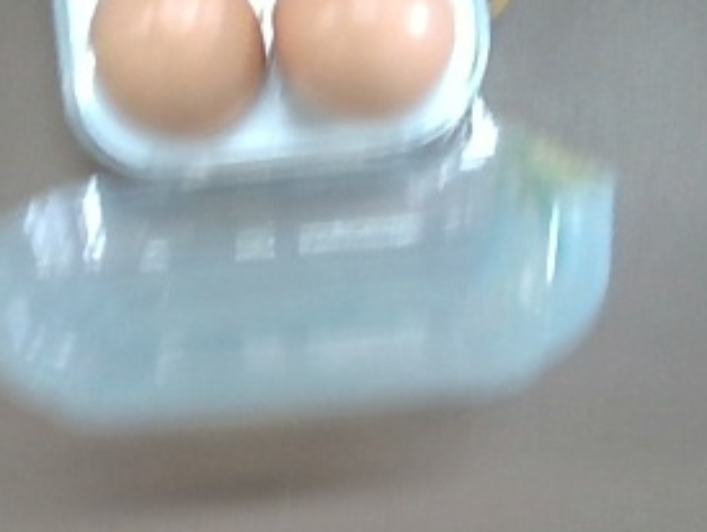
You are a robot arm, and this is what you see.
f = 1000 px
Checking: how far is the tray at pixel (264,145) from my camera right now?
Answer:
Approx. 22.9 centimeters
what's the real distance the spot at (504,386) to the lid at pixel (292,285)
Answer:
Approx. 6.2 centimeters
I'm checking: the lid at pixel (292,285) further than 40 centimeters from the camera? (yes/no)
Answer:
No
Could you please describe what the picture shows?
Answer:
The picture shows a slightly blurred view of an open, clear plastic carton holding brown eggs, resting on a plain greyish-brown surface.
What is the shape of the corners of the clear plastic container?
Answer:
The corners of the container are rounded.
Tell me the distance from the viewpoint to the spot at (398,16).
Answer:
Approx. 21.2 centimeters
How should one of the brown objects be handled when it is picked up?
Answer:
It should be gripped gently and evenly, as its shell could crack under pressure.
